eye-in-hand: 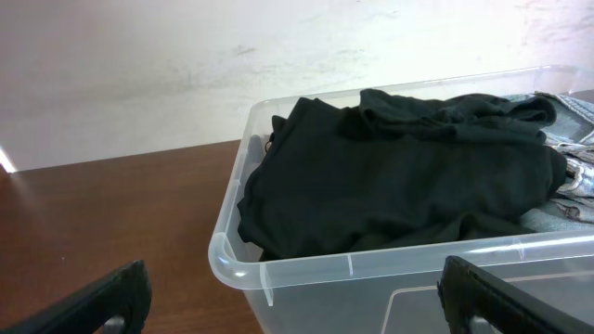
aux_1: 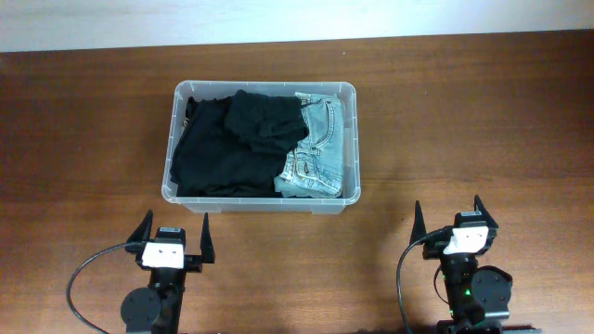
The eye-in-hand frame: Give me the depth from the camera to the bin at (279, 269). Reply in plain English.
Its depth is about 5.7 inches.
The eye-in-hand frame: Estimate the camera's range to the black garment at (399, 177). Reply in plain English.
Looks like 8.0 inches.
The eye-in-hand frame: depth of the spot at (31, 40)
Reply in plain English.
Its depth is about 19.7 inches.
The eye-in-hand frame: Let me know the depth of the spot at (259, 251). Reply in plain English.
7.9 inches from the camera.
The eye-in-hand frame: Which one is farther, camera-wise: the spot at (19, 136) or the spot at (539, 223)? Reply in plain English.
The spot at (19, 136).
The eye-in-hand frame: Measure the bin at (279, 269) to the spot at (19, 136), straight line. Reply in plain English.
Roughly 27.6 inches.
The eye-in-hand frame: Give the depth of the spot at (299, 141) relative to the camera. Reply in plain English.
10.8 inches, roughly.
